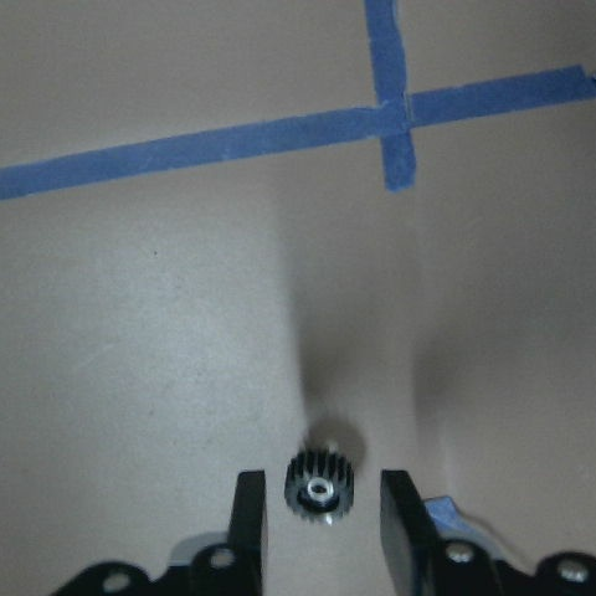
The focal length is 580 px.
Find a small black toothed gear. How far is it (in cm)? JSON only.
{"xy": [319, 478], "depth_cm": 18.2}
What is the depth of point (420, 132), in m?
0.17
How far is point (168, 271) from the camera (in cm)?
18.9
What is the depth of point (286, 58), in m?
0.17
